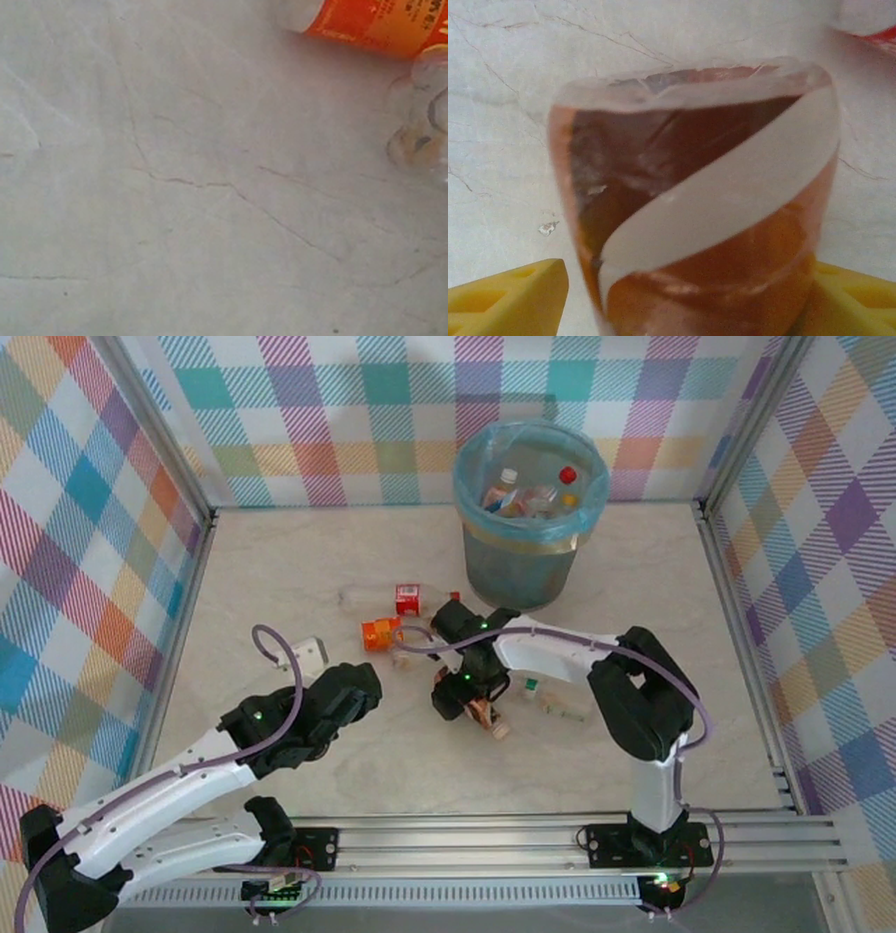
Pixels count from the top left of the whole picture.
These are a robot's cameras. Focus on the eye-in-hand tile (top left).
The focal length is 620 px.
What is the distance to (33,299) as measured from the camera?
0.813 ft

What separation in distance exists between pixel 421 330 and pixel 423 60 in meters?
0.120

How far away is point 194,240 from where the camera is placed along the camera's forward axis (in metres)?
0.264

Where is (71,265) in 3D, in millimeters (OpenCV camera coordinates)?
(-60, 38, 253)

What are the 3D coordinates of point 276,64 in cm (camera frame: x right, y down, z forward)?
(2.5, -5.0, 29.2)

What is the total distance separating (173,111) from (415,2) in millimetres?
116

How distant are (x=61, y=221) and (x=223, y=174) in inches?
2.76

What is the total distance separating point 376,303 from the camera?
10.68 inches

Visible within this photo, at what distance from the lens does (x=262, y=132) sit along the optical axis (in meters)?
0.282

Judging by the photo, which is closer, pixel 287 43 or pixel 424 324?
pixel 424 324

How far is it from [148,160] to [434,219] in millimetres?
136

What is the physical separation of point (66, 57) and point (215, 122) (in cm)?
7.2

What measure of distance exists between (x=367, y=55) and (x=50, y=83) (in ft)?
0.498

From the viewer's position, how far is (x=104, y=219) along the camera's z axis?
26.0 cm

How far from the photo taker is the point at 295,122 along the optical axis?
0.939ft

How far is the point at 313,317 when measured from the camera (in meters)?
0.265

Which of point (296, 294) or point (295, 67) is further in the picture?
point (295, 67)

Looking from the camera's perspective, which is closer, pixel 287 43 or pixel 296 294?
pixel 296 294

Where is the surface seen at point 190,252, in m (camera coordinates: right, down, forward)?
(-0.014, 0.035, 0.263)

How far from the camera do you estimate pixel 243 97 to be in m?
0.285

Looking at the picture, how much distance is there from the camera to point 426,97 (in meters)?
0.247
